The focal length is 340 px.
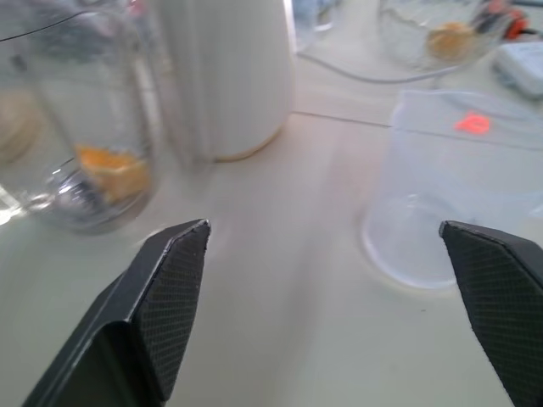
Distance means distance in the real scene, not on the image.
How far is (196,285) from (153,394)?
29 millimetres

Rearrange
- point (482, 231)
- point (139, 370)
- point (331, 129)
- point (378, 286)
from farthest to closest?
point (331, 129) > point (378, 286) > point (482, 231) > point (139, 370)

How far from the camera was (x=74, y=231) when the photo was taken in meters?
0.265

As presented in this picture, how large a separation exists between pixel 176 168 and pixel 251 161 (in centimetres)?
7.0

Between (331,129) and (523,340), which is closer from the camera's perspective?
(523,340)

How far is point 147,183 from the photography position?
0.296m

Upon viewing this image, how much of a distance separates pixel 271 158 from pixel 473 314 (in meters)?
0.254

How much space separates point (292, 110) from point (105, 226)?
8.69 inches

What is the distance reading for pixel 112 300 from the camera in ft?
0.193

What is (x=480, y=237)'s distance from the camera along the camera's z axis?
0.265 ft

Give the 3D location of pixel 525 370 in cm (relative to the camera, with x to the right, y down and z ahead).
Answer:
(5.0, 3.2, 6.4)

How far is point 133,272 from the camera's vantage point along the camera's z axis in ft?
0.214

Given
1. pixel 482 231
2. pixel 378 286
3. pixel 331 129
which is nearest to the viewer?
pixel 482 231

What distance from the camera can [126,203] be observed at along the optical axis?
0.930ft

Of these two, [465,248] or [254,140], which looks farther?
[254,140]

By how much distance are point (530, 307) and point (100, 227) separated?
276 mm

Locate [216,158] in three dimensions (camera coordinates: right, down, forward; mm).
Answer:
(-48, -42, 315)

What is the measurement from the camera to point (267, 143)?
334 mm

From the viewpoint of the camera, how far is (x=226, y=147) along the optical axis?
311 mm

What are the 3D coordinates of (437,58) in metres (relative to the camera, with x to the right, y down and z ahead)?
(0.223, -0.192, 0.439)

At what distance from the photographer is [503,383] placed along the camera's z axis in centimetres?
6.9

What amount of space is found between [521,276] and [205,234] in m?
0.074

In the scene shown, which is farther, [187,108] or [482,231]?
[187,108]
